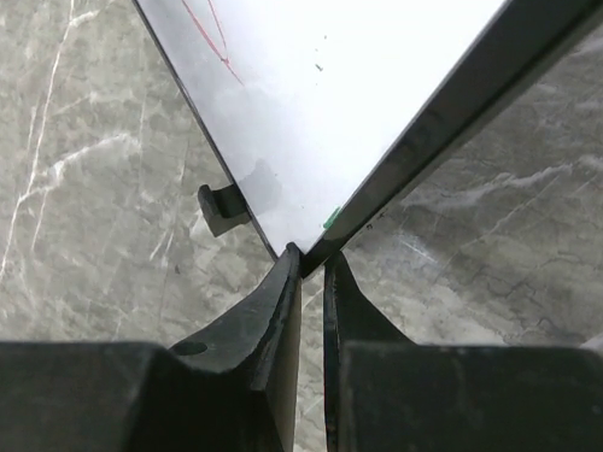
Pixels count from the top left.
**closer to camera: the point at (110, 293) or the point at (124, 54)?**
the point at (124, 54)

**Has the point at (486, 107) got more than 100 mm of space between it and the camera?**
no

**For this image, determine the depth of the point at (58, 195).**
321 mm

